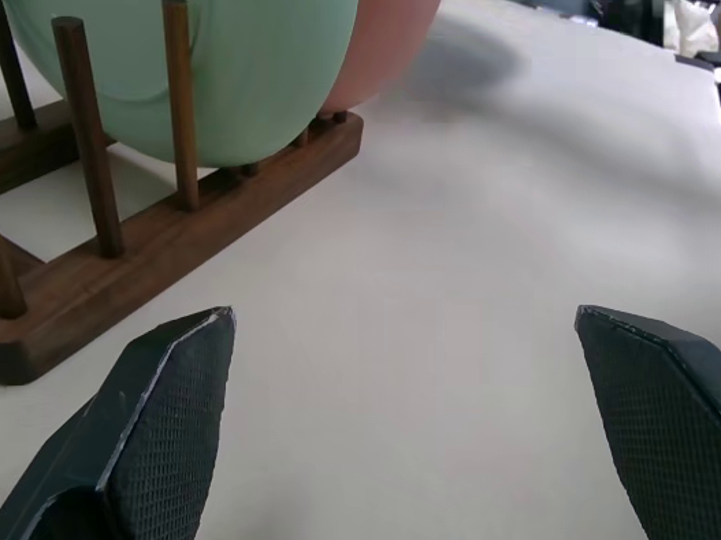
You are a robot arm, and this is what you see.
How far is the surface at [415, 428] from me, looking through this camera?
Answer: Its depth is about 17.2 cm.
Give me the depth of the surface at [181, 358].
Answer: The camera is 7.6 cm from the surface at [181, 358].
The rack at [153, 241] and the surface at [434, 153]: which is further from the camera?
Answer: That would be the surface at [434, 153].
